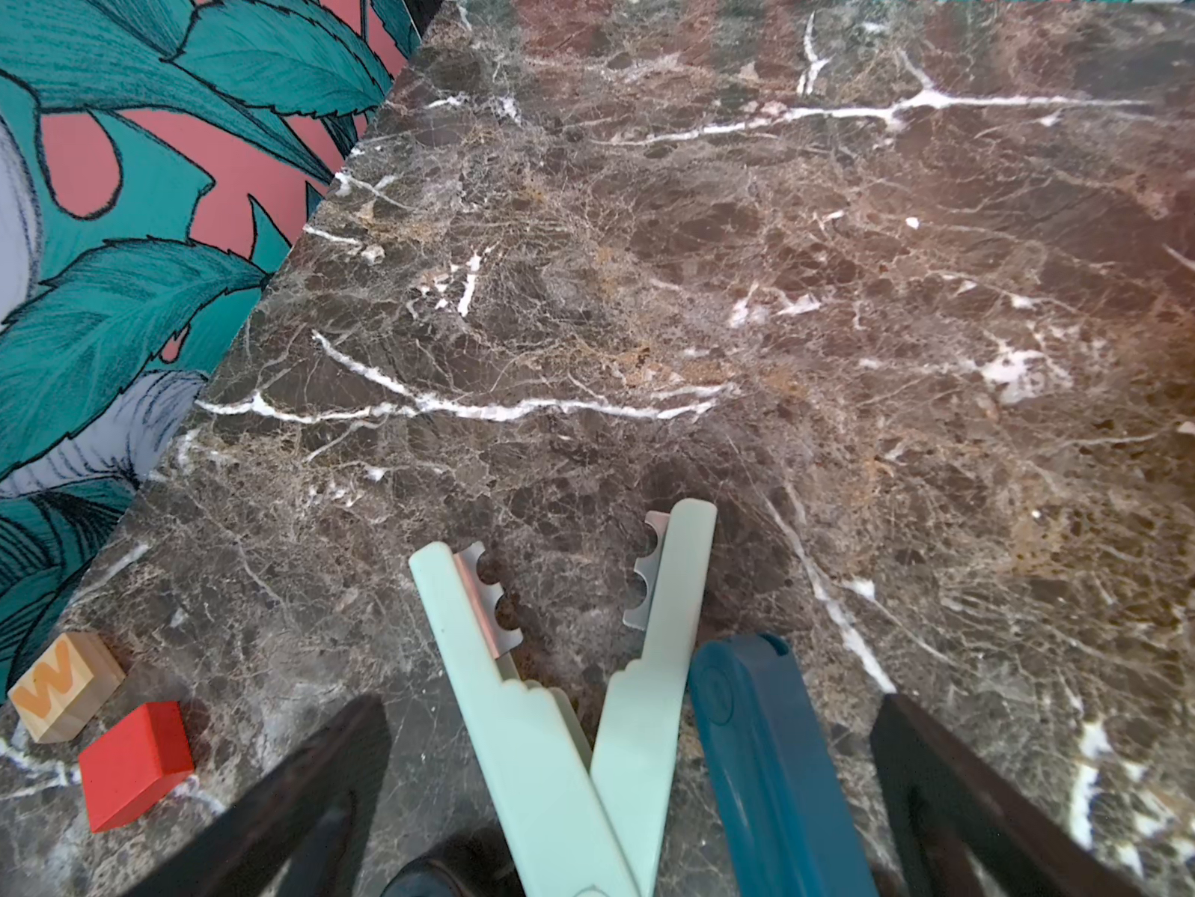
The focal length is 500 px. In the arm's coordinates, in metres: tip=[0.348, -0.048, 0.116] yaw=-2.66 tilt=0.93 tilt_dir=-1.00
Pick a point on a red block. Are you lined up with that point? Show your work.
Red block: at (137, 762)
Going straight down, the gripper lands at: (655, 710)
Gap right in the image ≈ -0.202 m
Gap up in the image ≈ -0.017 m
Image right, in the arm's axes = (cos(yaw), sin(yaw)) = (cos(-2.66), sin(-2.66)) = (-0.886, -0.463)
Image up, in the arm's axes = (-sin(yaw), cos(yaw)) = (0.463, -0.886)
Move = gap right * image right + gap up * image up = -0.202 * (-0.886, -0.463) + (-0.017) * (0.463, -0.886) = (0.171, 0.109) m
New position = tip + move = (0.348, -0.048) + (0.171, 0.109) = (0.519, 0.061) m
Length of the move = sqrt(0.171^2 + 0.109^2) = 0.203 m
Lined up (within 0.02 m)? 0.203 >= 0.02, so no
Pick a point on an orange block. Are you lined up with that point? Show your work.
Orange block: at (72, 678)
Going straight down, the gripper lands at: (655, 710)
Gap right in the image ≈ -0.247 m
Gap up in the image ≈ 0.012 m
Image right, in the arm's axes = (cos(yaw), sin(yaw)) = (cos(-2.66), sin(-2.66)) = (-0.886, -0.463)
Image up, in the arm's axes = (-sin(yaw), cos(yaw)) = (0.463, -0.886)
Move = gap right * image right + gap up * image up = -0.247 * (-0.886, -0.463) + 0.012 * (0.463, -0.886) = (0.224, 0.104) m
New position = tip + move = (0.348, -0.048) + (0.224, 0.104) = (0.572, 0.056) m
Length of the move = sqrt(0.224^2 + 0.104^2) = 0.247 m
Lined up (within 0.02 m)? 0.247 >= 0.02, so no
